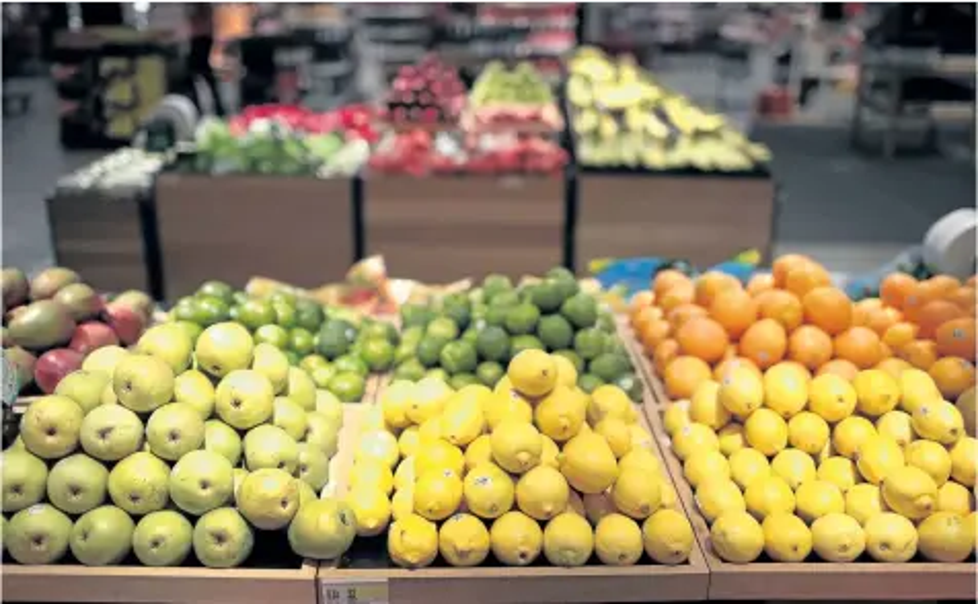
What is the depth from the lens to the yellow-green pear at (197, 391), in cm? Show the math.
Opposite edges: (204, 373), (204, 418)
Real size across the view ~ 9.6 cm
Apparent size = 418 - 373 = 45 px
Focal length ~ 970 px
Depth = focal length * real size / apparent size = 970 * 9.6 / 45 = 206.9 cm
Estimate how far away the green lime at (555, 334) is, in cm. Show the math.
Opposite edges: (536, 331), (574, 331)
Real size across the view ~ 10.0 cm
Apparent size = 574 - 536 = 38 px
Depth = focal length * real size / apparent size = 970 * 10.0 / 38 = 255.3 cm
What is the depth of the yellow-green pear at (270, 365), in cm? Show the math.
Opposite edges: (253, 348), (287, 383)
Real size across the view ~ 11.4 cm
Apparent size = sqrt((287 - 253)**2 + (383 - 348)**2) = 49 px
Depth = focal length * real size / apparent size = 970 * 11.4 / 49 = 225.7 cm
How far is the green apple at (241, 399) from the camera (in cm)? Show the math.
Opposite edges: (243, 369), (243, 430)
Real size across the view ~ 13.0 cm
Apparent size = 430 - 369 = 61 px
Depth = focal length * real size / apparent size = 970 * 13.0 / 61 = 206.7 cm
